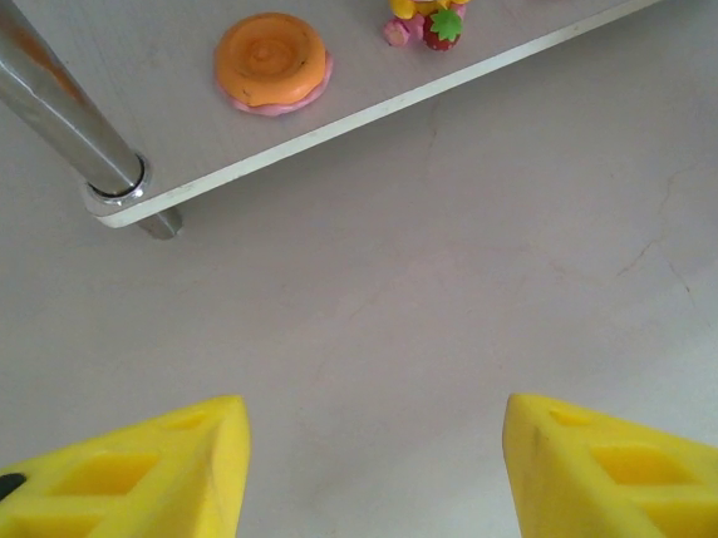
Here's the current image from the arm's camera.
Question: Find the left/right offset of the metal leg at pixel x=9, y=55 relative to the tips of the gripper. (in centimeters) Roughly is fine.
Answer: 12 centimeters to the left

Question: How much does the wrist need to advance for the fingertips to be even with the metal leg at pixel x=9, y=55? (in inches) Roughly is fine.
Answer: about 4 inches

